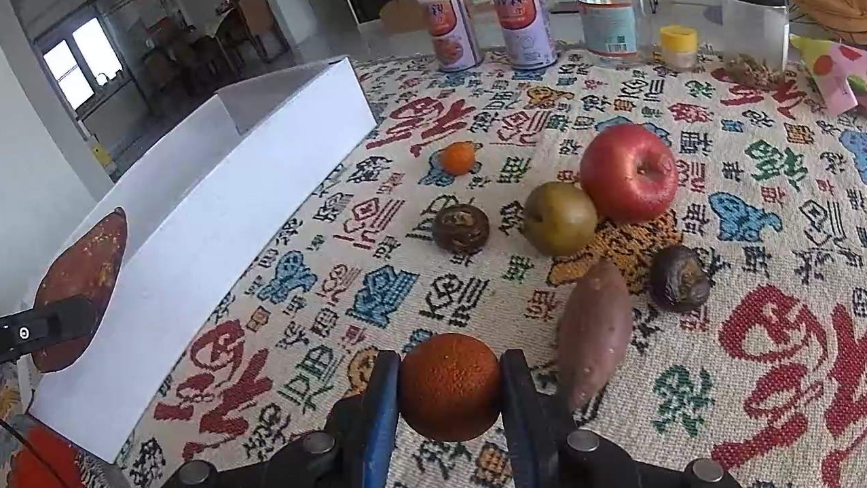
**Question:** Which side of the photo is the black-lidded jar on, right or left?
**Answer:** right

**Question:** If you convert top-origin pixel y to y-up coordinates using y' = height - y, which has the smaller y', the red apple or the dark orange at (449, 386)?
**Answer:** the dark orange

**Question:** With a gradient filter shading the lower part of the frame, which of the black-lidded jar or the green-brown fruit at (559, 218) receives heavier shading?
**Answer:** the green-brown fruit

**Question:** Dragging the red apple to the right in the image: away from the centre or toward the centre?
**Answer:** away from the centre

**Question:** In a Ken Burns effect going from the small tangerine at (456, 159) to the black-lidded jar, does the view drift right or left?
**Answer:** right

**Question:** Stitching this image onto the left end of a panorama, would the red apple sit nearer the stitch line than the far edge?
**Answer:** yes

